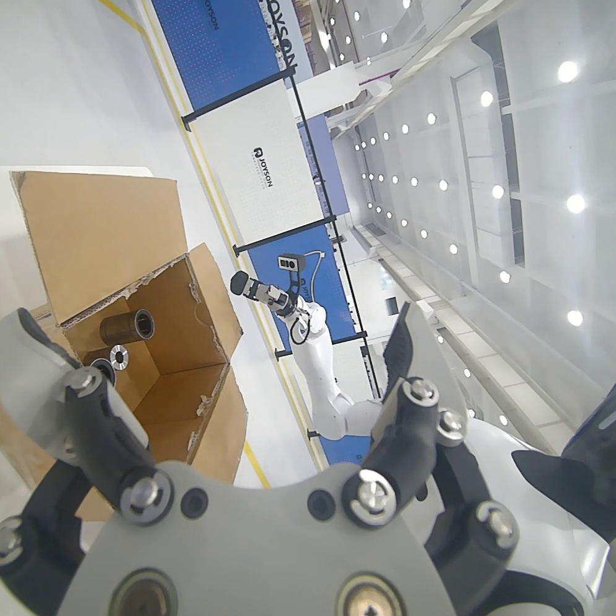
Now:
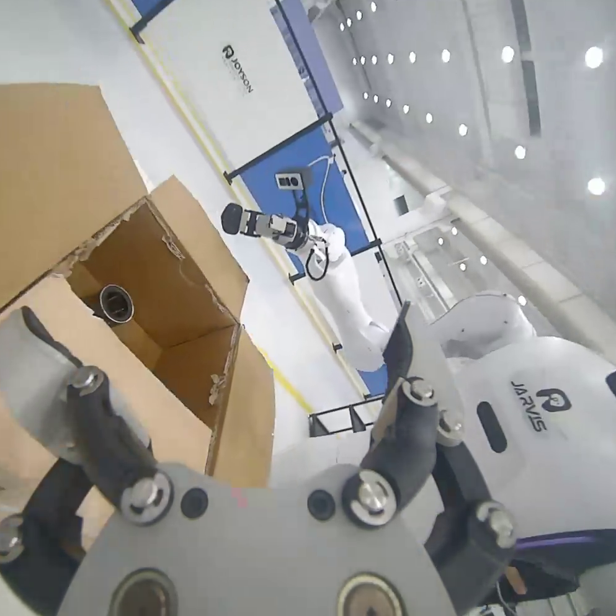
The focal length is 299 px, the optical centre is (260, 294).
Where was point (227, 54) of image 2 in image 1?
[257, 154]
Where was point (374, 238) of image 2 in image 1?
[360, 330]
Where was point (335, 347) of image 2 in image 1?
[310, 434]
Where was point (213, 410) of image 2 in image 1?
[198, 420]
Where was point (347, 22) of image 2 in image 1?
[362, 144]
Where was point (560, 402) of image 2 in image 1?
hidden
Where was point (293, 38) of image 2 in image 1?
[312, 150]
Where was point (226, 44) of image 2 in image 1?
[257, 146]
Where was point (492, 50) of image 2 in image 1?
[484, 187]
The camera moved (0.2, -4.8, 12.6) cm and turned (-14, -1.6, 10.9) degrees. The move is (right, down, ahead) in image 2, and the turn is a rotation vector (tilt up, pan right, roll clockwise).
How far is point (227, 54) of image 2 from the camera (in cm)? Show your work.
In image 1: (257, 154)
Lens distortion: too large to triangulate
Estimated depth ≈ 234.8 cm
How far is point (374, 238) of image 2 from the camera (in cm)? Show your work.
In image 1: (360, 330)
Lens distortion: small
Corrected for the turn = (360, 330) rotated by (14, 1.6, -10.9) degrees = (368, 236)
Disparity in x = 368 - 374 = -6 px, too small to triangulate
Estimated depth ≈ 328.1 cm
